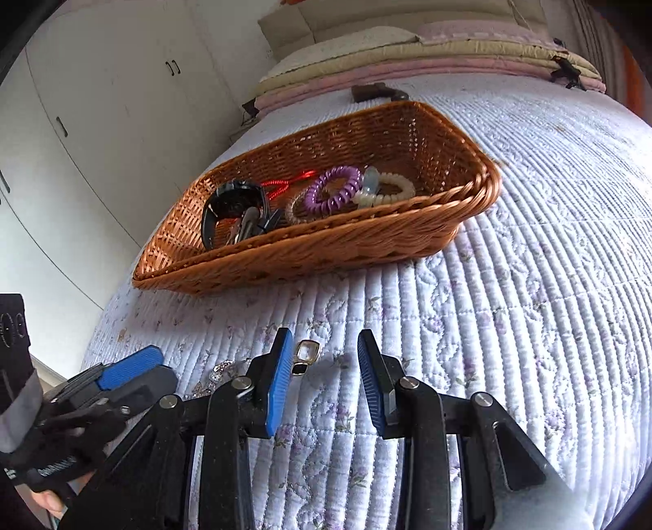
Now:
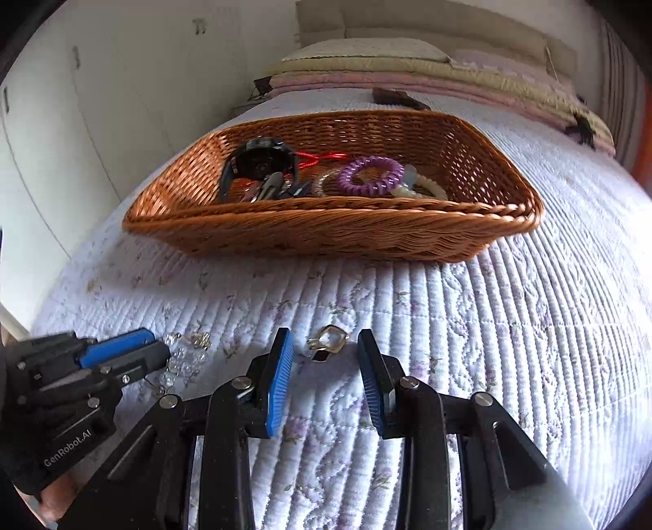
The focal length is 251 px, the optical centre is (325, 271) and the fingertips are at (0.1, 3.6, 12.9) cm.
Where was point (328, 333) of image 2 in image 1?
[305, 347]
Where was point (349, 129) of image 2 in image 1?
[315, 143]
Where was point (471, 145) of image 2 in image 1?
[430, 128]
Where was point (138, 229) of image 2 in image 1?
[144, 285]
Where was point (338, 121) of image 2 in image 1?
[303, 139]
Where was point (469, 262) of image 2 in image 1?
[446, 251]
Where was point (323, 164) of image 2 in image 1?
[297, 184]
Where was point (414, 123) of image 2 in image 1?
[376, 120]
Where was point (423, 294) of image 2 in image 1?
[394, 295]
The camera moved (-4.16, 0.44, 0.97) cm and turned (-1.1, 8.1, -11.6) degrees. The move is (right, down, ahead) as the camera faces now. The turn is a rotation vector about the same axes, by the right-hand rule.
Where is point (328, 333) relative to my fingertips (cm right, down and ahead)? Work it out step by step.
In image 1: (305, 347)
Lens distortion: small
With the camera's turn undone = (305, 347) rotated by (1.1, -8.1, 11.6) degrees = (254, 334)
Disparity in x = 254 − 328 = -74 px
Pixels from centre = 254 − 325 = -71 px
Depth = (focal length × move right − pixels from centre × move ahead) ÷ disparity = (251 × (-4.16) − (-71) × 0.97) ÷ (-74) = (-1044.16 − (-68.87)) ÷ (-74) = -975.29 ÷ (-74) = 13.2 cm
Right of the camera = (x − centre x) × depth ÷ focal length = (328 − 325) × 13.2 ÷ 251 = 0.2 cm
Down from the camera = (y − centre y) × depth ÷ focal length = (333 − 271) × 13.2 ÷ 251 = 3.3 cm
From the fingertips = (right, down, depth) − fingertips = (0.2, 3.3, 13.2) − (0.1, 3.6, 12.9) = (0.1, -0.3, 0.3) cm
Between the fingers? yes
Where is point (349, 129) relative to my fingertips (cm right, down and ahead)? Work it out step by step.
In image 1: (315, 143)
Lens distortion: large, but it mostly cancels out here
With the camera's turn undone = (315, 143) rotated by (1.1, -8.1, 11.6) degrees = (306, 133)
Disparity in x = 306 − 349 = -43 px
Pixels from centre = 306 − 325 = -19 px
Depth = (focal length × move right − pixels from centre × move ahead) ÷ disparity = (251 × (-4.16) − (-19) × 0.97) ÷ (-43) = (-1044.16 − (-18.43)) ÷ (-43) = -1025.73 ÷ (-43) = 23.9 cm
Right of the camera ≈ 2.6 cm
Down from the camera ≈ -15.3 cm
From the fingertips = (right, down, depth) − fingertips = (2.6, -15.3, 23.9) − (0.1, 3.6, 12.9) = (2.5, -18.9, 11.0) cm
Between the fingers? no
